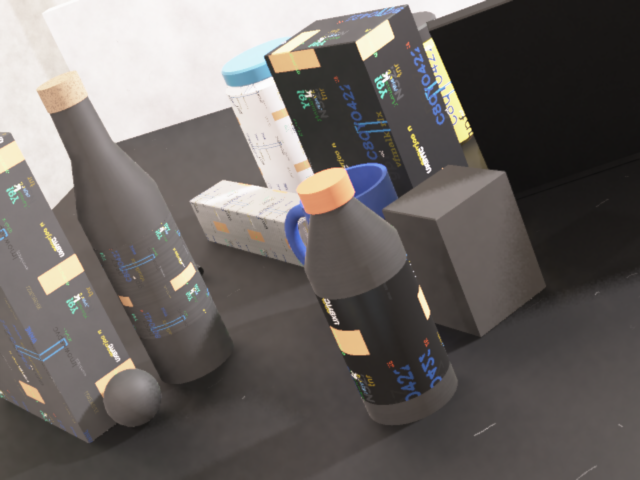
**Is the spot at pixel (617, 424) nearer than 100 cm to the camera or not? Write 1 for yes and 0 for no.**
1

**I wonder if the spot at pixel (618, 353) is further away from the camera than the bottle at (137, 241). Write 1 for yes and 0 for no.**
0

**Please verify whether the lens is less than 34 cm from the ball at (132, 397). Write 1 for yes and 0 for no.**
0

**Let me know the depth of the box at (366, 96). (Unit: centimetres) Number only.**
87.2

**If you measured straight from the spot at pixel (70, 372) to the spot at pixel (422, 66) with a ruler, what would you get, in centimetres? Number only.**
34.6

